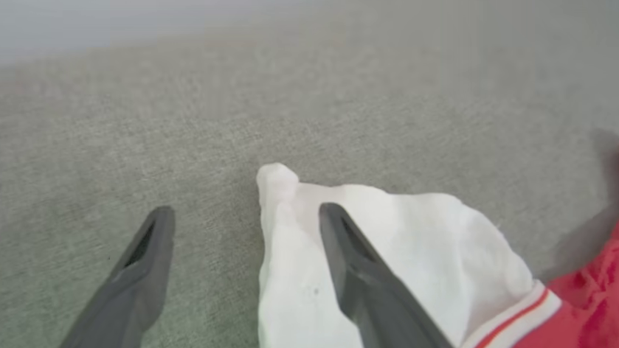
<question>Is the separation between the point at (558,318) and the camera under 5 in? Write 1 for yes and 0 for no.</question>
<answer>0</answer>
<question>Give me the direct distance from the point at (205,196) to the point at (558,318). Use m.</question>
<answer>0.197</answer>
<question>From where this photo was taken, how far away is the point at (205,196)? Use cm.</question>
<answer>18.2</answer>
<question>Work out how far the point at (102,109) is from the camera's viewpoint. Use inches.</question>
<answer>7.2</answer>
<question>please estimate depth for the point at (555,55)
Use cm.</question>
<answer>35.5</answer>
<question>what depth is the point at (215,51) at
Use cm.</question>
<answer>22.1</answer>
